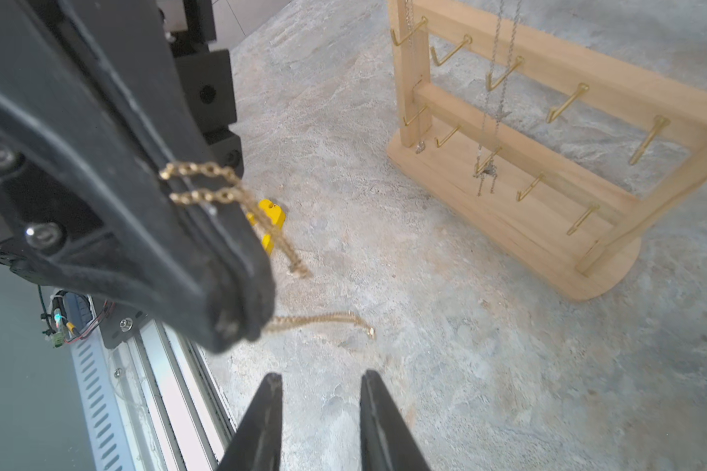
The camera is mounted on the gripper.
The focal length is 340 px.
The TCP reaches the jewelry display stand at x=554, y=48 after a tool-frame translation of 144 millimeters right, 70 millimeters up and 162 millimeters forward.
